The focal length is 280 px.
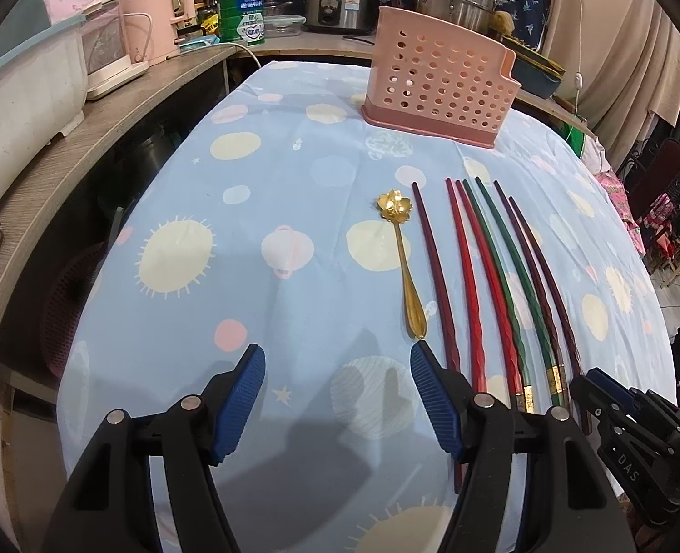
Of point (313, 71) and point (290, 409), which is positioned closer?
point (290, 409)

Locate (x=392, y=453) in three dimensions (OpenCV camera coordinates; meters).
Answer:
(0.027, 0.091, 0.122)

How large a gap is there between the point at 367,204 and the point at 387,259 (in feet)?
0.17

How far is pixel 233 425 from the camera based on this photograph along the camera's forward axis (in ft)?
0.25

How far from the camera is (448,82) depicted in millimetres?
236

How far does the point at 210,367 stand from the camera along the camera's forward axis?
0.14 meters

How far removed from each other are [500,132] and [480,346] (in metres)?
0.37

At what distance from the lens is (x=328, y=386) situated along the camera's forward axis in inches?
5.49

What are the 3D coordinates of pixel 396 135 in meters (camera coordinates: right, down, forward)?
(0.063, -0.157, 0.278)

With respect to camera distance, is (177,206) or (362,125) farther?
(362,125)

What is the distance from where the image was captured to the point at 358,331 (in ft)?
0.52

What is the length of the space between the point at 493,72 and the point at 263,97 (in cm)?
29.3

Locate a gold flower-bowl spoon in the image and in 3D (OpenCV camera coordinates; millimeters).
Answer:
(404, 259), at (44, -12, 189)

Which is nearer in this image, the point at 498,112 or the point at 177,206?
the point at 177,206

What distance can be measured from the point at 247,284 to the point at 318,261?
0.156 feet

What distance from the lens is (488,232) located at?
0.21m

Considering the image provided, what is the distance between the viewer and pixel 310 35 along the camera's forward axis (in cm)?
61.7

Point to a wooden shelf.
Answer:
(107, 131)

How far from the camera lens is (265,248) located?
0.18 m
